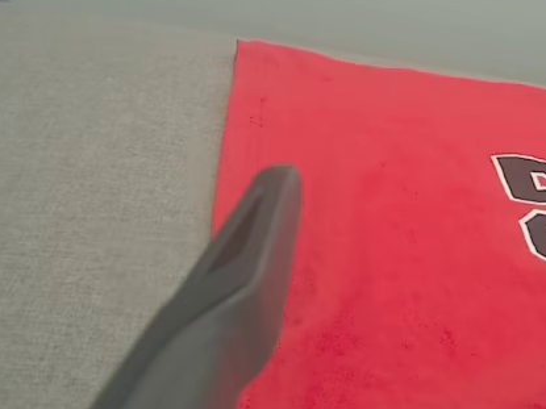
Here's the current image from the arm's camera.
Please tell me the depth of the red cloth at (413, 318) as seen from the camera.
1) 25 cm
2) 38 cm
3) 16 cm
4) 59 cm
1
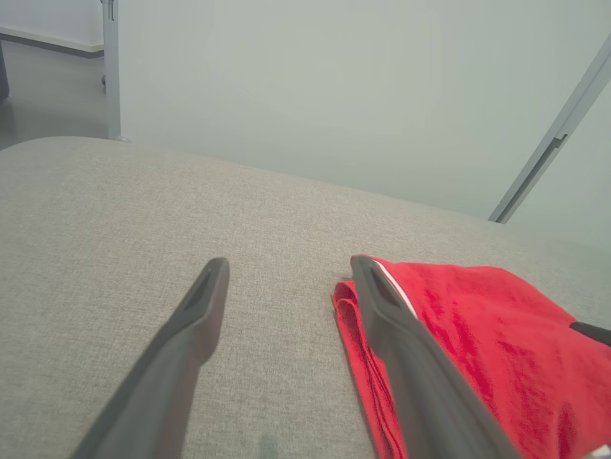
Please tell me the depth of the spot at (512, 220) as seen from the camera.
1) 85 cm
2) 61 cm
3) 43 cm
1
